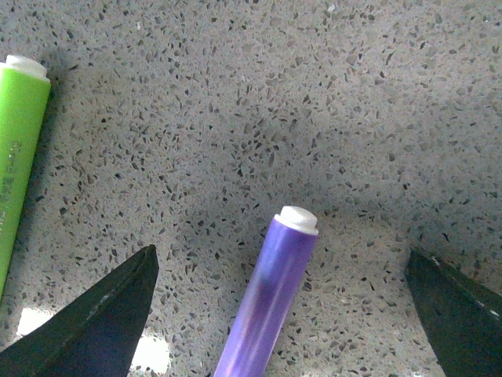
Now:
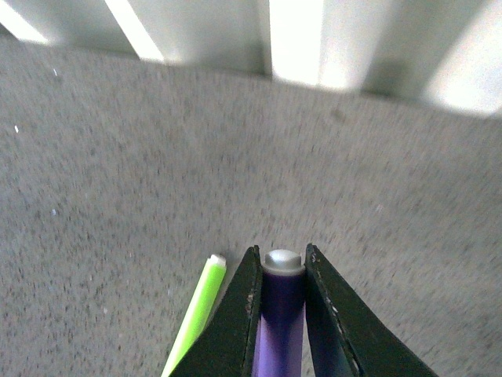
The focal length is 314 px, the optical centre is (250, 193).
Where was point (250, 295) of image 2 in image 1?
on the gripper
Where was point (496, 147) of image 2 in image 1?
out of view
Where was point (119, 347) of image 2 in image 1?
out of view
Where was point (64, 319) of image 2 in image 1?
out of view
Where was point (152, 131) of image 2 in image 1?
out of view
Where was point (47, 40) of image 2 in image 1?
out of view
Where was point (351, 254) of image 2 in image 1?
[305, 24]
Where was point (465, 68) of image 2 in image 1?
out of view
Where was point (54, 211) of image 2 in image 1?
out of view
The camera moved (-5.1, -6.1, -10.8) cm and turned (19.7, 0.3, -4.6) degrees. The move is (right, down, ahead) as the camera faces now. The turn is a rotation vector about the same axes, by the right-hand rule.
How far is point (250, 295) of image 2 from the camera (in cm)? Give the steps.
Same point in image 1: it moves with the camera, so can't triangulate
Estimated depth ≈ 7.5 cm
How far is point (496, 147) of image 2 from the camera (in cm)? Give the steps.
Same point in image 1: out of view, so can't triangulate
Estimated depth ≈ 24.2 cm
